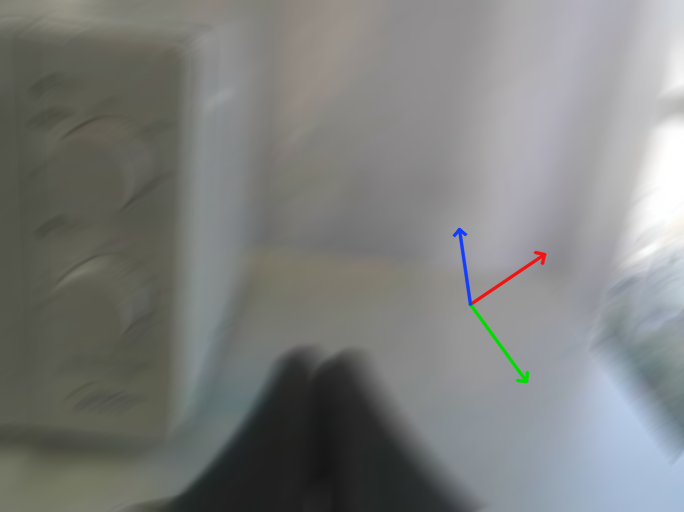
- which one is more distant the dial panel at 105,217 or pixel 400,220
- Pixel 400,220
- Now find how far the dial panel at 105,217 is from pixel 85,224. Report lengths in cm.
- About 1.0 cm
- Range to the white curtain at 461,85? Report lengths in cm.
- About 63.0 cm
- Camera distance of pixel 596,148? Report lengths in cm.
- About 64.7 cm
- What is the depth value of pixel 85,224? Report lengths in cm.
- About 32.6 cm
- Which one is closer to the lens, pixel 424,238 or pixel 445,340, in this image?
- Pixel 445,340
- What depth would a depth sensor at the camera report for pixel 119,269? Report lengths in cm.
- About 33.7 cm
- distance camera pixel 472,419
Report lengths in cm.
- About 46.1 cm
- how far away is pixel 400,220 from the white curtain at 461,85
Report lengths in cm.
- About 14.3 cm
